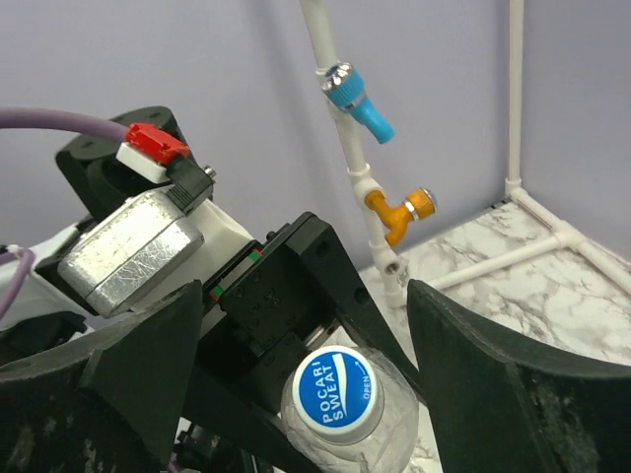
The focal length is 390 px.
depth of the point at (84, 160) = 19.0 cm
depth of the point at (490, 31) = 69.1 cm
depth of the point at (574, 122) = 66.7 cm
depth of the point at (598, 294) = 66.2 cm
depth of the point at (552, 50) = 64.1 cm
